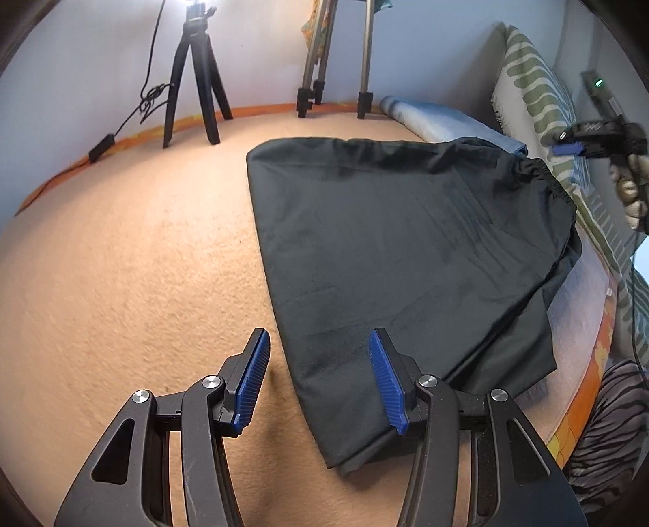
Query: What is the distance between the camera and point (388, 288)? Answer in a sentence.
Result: From where the picture was taken, point (388, 288) is about 15.2 cm away.
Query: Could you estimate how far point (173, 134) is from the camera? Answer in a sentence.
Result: The z-distance from the camera to point (173, 134) is 28.4 cm.
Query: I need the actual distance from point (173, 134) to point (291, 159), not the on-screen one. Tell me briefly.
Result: Straight-line distance, point (173, 134) to point (291, 159): 22.6 cm.
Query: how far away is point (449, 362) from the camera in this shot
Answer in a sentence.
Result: Point (449, 362) is at a depth of 11.5 cm.
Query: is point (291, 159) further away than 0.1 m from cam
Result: Yes.
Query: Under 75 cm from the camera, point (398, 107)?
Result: Yes.
